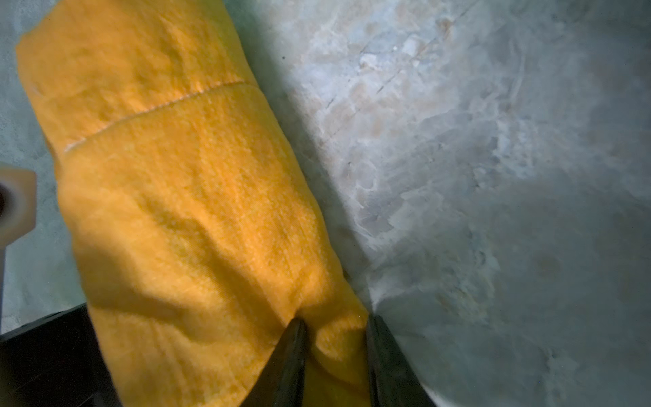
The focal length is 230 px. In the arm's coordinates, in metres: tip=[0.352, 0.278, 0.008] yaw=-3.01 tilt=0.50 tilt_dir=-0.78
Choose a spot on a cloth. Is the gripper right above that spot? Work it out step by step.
Cloth: at (194, 194)
Going straight down, the gripper lands at: (329, 331)
Offset right in the picture ≈ -0.046 m
Offset up in the picture ≈ 0.054 m
Picture right, in the arm's axes = (cos(yaw), sin(yaw)) = (cos(-3.01), sin(-3.01)) = (-0.991, -0.131)
Picture up, in the arm's axes = (-sin(yaw), cos(yaw)) = (0.131, -0.991)
Move = offset right × picture right + offset up × picture up = -0.046 × (-0.991, -0.131) + 0.054 × (0.131, -0.991) = (0.053, -0.047) m
Goal = tip + move = (0.352, 0.278) + (0.053, -0.047) = (0.405, 0.231) m
Length of the move = √(0.053² + (-0.047)²) = 0.071 m
Lined up (within 0.02 m)? 0.071 ≥ 0.02, so no
